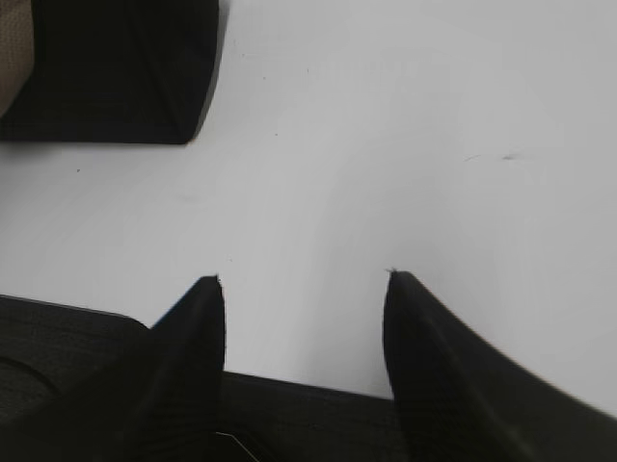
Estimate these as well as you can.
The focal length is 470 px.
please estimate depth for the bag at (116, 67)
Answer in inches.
Looks like 11.8 inches.

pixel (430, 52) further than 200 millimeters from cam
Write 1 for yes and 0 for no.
1

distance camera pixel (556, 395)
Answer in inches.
Roughly 2.8 inches from the viewpoint.

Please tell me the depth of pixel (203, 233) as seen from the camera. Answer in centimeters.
Somewhere near 33.3 centimeters.

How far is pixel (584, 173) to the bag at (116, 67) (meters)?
The distance is about 0.328 meters.

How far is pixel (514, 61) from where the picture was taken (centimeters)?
I'd estimate 38.0 centimeters.

